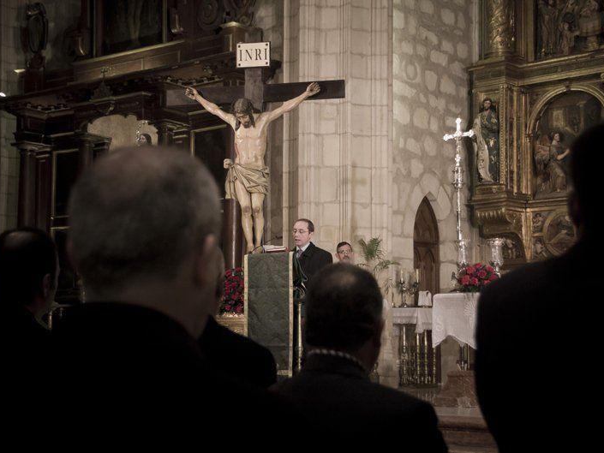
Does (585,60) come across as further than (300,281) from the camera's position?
Yes

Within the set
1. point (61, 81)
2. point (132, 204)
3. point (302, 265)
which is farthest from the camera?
point (61, 81)

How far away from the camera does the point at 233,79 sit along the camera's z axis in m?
14.2

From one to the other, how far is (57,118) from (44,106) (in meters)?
0.34

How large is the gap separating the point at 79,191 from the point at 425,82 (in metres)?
14.1

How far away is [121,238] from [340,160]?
11935 millimetres

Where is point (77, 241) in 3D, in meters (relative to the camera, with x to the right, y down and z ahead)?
(-0.35, 0.02, 1.49)

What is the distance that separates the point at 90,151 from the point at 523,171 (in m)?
7.37

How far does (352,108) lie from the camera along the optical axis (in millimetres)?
13515

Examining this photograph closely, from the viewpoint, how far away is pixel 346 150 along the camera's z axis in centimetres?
1334

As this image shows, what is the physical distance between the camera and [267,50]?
11352mm

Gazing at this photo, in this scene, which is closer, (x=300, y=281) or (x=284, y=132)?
(x=300, y=281)

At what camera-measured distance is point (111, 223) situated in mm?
1446

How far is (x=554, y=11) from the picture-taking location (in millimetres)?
14979

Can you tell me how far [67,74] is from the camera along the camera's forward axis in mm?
17240

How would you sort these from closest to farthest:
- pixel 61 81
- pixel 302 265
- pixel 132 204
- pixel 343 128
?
pixel 132 204
pixel 302 265
pixel 343 128
pixel 61 81

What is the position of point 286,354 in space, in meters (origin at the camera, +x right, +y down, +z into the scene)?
(-0.16, 1.36, 10.20)

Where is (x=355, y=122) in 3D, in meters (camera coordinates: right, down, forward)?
(0.76, -1.45, 13.56)

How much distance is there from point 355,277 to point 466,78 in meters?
13.9

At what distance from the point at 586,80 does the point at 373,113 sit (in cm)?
341

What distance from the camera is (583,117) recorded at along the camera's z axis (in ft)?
48.0

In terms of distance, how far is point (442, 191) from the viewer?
15388mm
